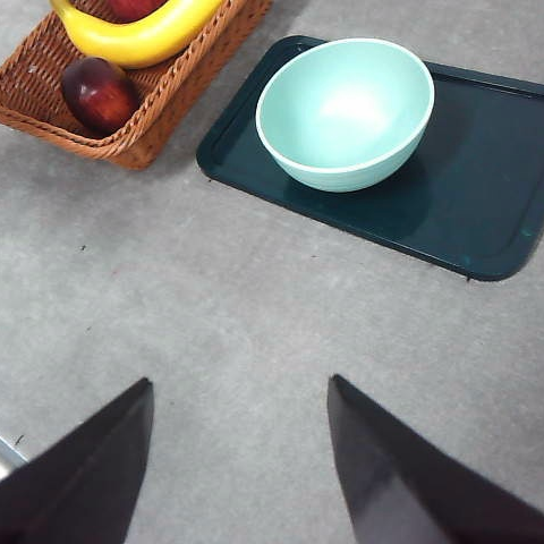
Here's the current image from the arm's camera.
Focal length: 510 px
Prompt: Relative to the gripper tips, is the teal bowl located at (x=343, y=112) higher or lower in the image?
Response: Higher

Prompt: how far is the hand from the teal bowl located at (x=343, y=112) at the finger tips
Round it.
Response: 0.33 m

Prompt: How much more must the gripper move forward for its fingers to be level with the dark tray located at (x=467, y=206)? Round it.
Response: 0.24 m

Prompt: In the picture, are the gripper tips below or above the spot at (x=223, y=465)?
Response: Above

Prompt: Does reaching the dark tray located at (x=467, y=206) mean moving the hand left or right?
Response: Right

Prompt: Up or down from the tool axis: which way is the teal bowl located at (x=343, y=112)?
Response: Up

